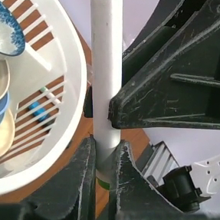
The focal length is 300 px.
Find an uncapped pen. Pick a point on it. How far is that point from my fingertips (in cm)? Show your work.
Where the fingertips would meet: at (106, 144), depth: about 14.8 cm
Uncapped pen: at (107, 39), depth: about 11.5 cm
Ahead = object depth - fingertip depth = 11.5 - 14.8 = -3.3 cm
Right of the fingertips: about 0.2 cm
Down from the fingertips: about -4.6 cm
Total distance = sqrt(ahead^2 + right^2 + down^2) = sqrt((-3.3)^2 + 0.2^2 + (-4.6)^2) = 5.7 cm
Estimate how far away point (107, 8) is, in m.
0.109
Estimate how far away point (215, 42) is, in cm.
15.8
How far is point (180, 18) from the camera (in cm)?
16.7
